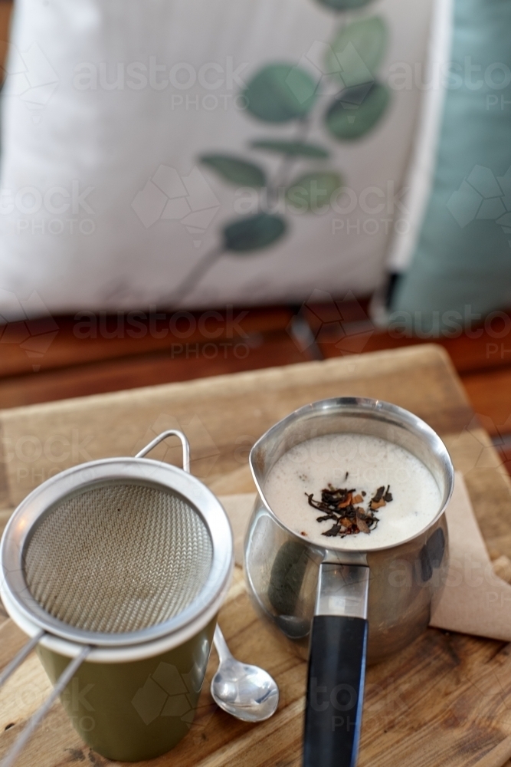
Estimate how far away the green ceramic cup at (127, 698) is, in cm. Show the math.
Opposite edges: (37, 652), (210, 652)
Actual span: about 9.0 cm
Span in the image = 210 - 37 = 173 px
Focal length: about 730 px
Depth = focal length * actual span / span in the image = 730 * 9.0 / 173 = 38.0 cm
